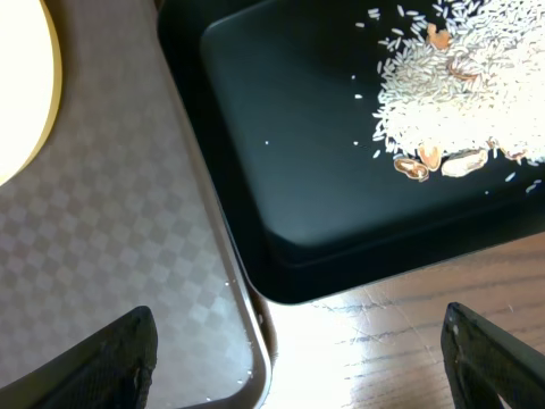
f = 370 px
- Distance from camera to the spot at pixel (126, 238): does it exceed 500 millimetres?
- No
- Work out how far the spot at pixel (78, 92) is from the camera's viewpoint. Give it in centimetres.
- 25.1 centimetres
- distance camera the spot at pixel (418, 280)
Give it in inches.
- 9.4 inches
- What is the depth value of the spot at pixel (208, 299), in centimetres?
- 26.2 centimetres
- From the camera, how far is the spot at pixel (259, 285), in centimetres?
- 21.4 centimetres
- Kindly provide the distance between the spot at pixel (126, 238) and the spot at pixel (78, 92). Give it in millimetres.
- 102 millimetres
